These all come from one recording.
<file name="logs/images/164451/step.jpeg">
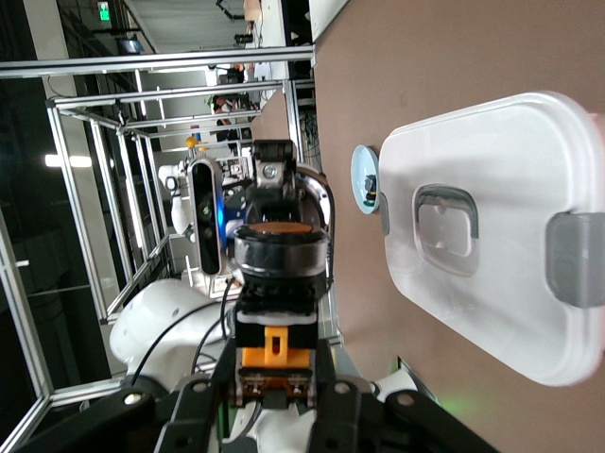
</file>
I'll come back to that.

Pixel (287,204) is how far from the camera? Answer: 31.6 cm
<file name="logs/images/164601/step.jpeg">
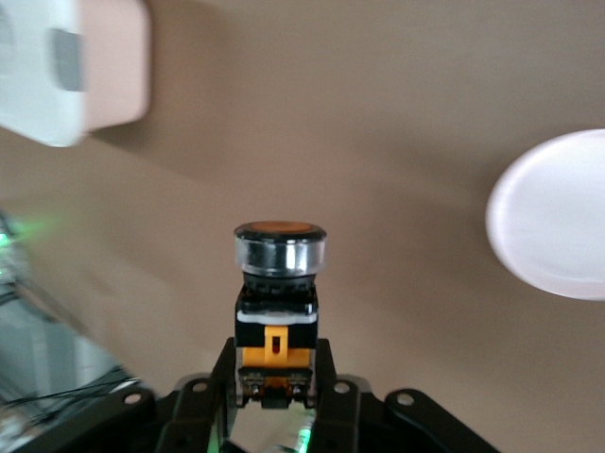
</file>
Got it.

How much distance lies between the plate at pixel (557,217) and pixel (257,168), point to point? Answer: 38.3 cm
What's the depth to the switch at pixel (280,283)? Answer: 14.0 cm
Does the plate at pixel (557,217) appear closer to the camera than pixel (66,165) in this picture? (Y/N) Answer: Y
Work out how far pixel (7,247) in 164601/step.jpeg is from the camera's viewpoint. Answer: 91.3 cm
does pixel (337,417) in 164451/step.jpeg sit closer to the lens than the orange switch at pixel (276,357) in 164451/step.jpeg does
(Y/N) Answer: Y
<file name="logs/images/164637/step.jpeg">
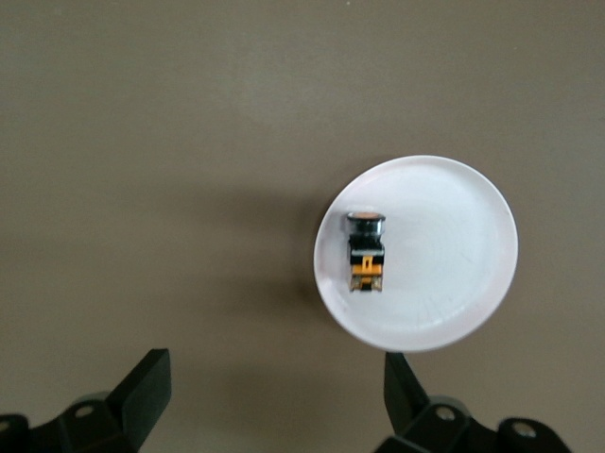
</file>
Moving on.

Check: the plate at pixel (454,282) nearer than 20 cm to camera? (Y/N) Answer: N
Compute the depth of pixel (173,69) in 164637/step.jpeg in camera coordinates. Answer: 30.9 cm
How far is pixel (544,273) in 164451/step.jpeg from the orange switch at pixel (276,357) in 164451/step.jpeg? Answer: 23.5 cm
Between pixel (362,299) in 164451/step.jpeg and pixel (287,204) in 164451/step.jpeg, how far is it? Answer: 94.0 cm
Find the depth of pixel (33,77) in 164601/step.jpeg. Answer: 46.7 cm
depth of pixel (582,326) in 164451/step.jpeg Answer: 24.8 cm
